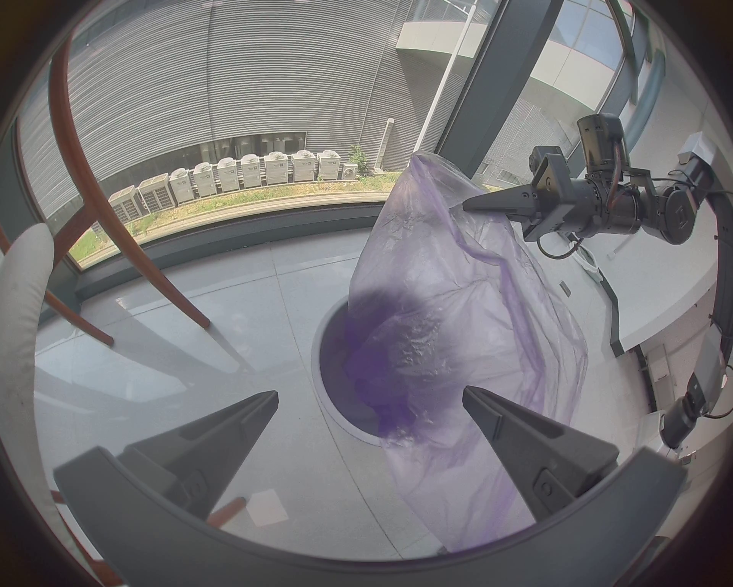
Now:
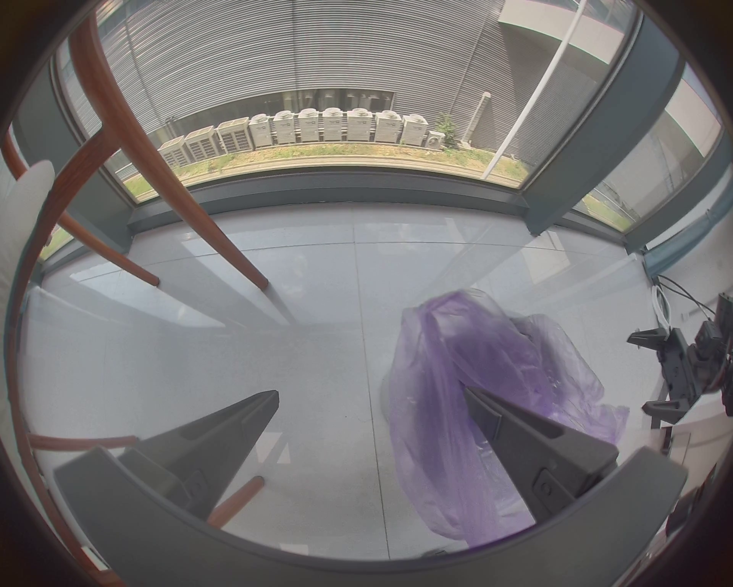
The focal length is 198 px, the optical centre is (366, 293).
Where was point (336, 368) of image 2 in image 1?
[281, 379]
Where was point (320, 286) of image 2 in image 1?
[254, 315]
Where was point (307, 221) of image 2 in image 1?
[234, 265]
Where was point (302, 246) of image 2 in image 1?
[233, 286]
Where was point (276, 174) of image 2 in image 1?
[202, 229]
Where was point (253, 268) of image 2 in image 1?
[195, 308]
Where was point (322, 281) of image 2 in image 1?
[255, 311]
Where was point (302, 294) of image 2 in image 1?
[241, 325]
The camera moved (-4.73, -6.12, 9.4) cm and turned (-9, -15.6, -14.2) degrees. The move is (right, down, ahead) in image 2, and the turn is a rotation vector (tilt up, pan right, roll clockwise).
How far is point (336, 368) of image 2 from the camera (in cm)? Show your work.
Same point in image 1: (281, 379)
Lens distortion: too large to triangulate
Estimated depth ≈ 37.4 cm
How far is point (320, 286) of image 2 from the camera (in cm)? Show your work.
Same point in image 1: (254, 315)
Lens distortion: too large to triangulate
Estimated depth ≈ 43.0 cm
